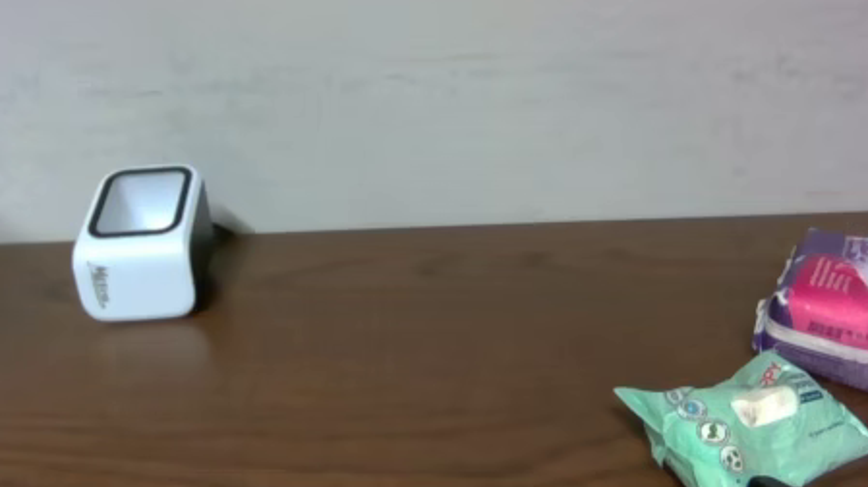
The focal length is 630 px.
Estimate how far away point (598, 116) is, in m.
0.554
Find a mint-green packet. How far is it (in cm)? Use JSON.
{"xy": [725, 431], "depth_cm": 30.0}
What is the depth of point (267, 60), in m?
0.533
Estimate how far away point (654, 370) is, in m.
0.407
